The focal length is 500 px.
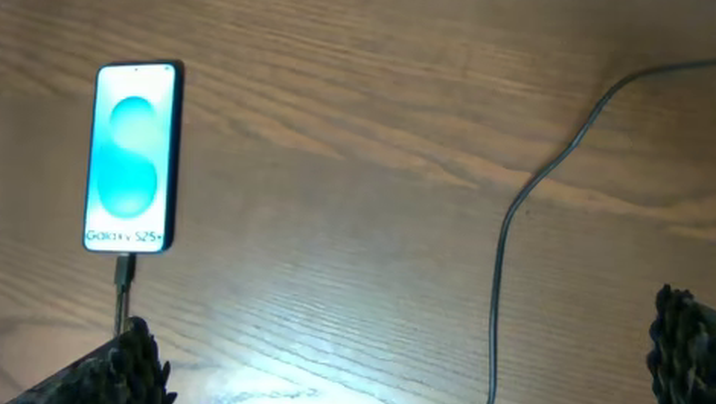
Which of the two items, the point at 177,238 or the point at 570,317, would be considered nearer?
the point at 570,317

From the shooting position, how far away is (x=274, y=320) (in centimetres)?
39.4

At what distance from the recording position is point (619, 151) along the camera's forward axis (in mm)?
356

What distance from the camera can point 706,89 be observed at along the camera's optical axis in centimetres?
34.7

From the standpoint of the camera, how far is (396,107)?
387 millimetres

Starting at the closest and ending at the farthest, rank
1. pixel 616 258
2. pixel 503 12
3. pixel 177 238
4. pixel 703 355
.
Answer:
pixel 703 355 → pixel 616 258 → pixel 503 12 → pixel 177 238

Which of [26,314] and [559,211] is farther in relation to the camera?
[26,314]

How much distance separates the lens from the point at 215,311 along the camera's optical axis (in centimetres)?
40.4

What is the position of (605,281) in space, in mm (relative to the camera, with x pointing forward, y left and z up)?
(352, -181, -58)

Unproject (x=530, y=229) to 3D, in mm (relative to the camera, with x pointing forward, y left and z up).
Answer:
(364, -130, -20)

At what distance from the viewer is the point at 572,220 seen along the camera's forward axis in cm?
35.9

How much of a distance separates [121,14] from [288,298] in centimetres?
28.7

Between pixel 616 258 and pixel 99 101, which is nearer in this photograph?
pixel 616 258

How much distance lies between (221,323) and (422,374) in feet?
0.53

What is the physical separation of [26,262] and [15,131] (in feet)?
0.38

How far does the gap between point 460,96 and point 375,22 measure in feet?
0.31

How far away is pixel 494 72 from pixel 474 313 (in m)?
0.18

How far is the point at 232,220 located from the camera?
0.41 meters

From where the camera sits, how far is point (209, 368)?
1.318 ft

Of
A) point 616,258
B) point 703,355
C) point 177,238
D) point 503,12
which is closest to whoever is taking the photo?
point 703,355

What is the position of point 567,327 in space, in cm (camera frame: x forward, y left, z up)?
(35.5, -15.3, -9.1)

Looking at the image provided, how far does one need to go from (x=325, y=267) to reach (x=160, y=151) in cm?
16.5

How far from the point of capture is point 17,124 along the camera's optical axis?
0.45 m
